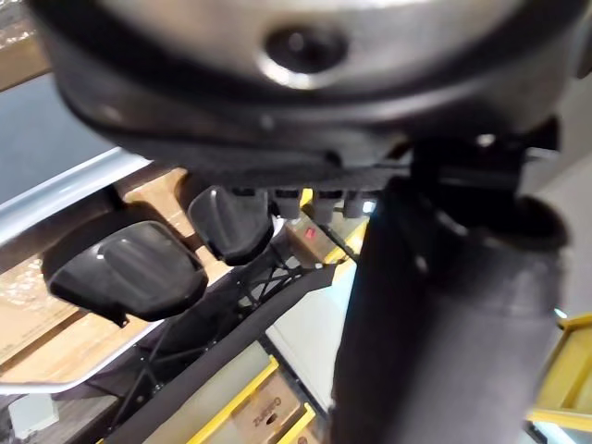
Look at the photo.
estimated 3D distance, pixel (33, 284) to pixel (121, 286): 9.3 cm.
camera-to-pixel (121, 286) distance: 35.9 cm.
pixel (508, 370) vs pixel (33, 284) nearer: Pixel (508, 370).
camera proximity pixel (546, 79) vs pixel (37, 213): Pixel (546, 79).
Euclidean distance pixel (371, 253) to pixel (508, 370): 3.2 cm.
